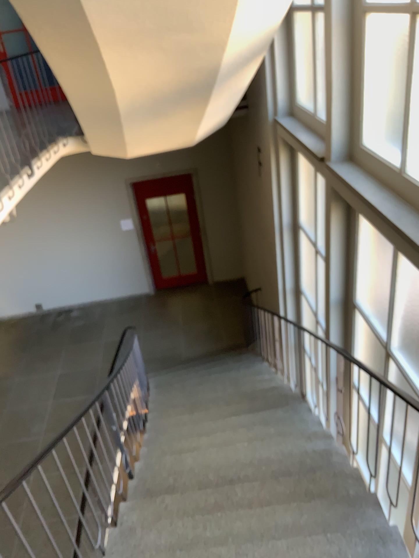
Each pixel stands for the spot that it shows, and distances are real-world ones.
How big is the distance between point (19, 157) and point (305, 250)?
292cm

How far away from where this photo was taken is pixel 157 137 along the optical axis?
187 inches

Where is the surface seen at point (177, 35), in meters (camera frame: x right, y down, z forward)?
(-0.18, -1.35, 2.66)

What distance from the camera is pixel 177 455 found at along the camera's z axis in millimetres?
3812

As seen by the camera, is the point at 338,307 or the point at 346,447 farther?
the point at 338,307

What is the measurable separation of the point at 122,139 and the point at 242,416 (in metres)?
2.94

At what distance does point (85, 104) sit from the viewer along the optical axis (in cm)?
366

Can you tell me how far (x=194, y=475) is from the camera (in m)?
3.42

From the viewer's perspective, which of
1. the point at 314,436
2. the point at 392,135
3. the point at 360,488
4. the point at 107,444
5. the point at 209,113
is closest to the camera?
the point at 392,135

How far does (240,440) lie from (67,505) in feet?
6.42

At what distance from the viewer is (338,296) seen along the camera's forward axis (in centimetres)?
395

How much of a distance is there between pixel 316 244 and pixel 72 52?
273 cm

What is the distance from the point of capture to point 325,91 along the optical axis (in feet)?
10.5

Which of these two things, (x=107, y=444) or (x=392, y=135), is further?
(x=107, y=444)

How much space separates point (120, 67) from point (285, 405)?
3.44m

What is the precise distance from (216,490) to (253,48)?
303 cm

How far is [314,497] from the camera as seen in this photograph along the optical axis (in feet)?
9.51

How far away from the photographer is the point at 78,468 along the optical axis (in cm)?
249

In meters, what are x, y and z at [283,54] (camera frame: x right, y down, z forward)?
(0.72, -2.08, 4.47)

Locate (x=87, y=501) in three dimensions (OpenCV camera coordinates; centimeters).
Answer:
(-66, 125, 256)

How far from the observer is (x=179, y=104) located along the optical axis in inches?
151

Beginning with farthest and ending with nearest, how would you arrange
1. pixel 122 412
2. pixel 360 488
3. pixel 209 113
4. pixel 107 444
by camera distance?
pixel 209 113, pixel 122 412, pixel 107 444, pixel 360 488

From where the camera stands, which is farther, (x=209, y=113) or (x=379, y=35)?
(x=209, y=113)
